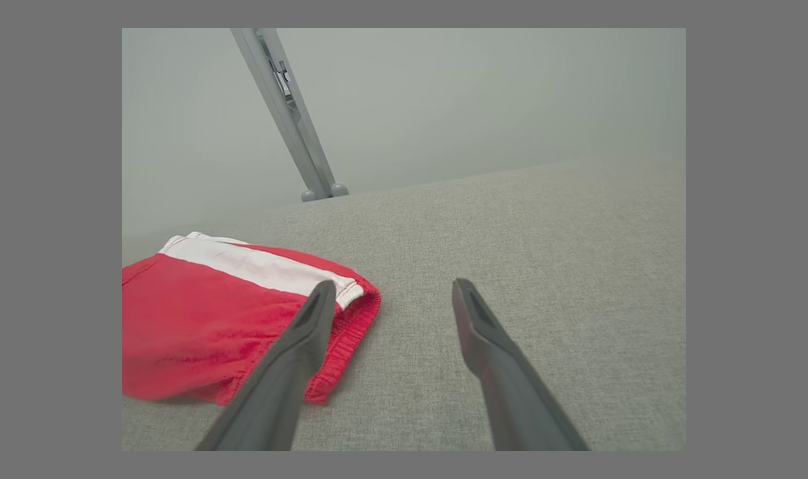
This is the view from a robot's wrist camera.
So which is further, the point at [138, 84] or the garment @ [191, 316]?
I'd go with the point at [138, 84].
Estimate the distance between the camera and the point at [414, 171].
656 millimetres or so.
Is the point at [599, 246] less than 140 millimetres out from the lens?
no
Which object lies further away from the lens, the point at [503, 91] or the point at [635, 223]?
The point at [503, 91] is the farther one.
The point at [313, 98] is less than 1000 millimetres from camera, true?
yes
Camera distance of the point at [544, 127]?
575 millimetres from the camera.
